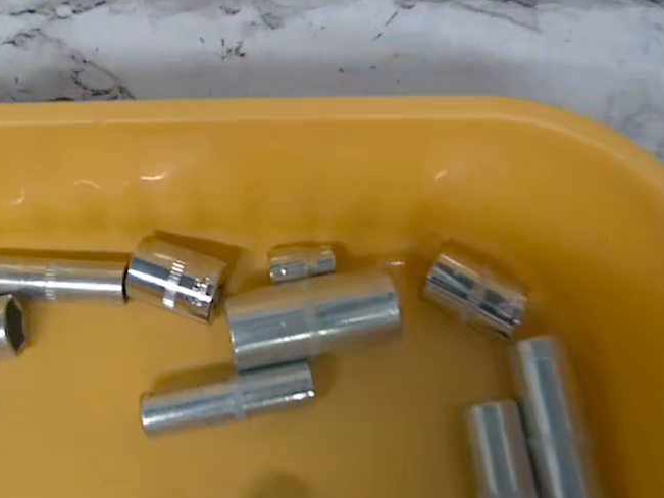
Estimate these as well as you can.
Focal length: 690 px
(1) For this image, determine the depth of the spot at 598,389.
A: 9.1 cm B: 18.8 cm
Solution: B
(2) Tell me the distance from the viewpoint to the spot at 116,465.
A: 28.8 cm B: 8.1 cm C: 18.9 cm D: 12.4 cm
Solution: C
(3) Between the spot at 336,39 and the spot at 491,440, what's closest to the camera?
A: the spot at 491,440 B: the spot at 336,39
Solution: A
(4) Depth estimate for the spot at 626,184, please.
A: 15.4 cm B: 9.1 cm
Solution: A
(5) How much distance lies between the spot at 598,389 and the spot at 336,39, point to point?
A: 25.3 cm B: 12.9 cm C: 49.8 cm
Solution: B
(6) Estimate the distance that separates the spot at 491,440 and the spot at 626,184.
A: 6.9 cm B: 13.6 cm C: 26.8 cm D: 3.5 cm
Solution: A
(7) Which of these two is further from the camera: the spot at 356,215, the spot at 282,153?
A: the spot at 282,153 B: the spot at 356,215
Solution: B
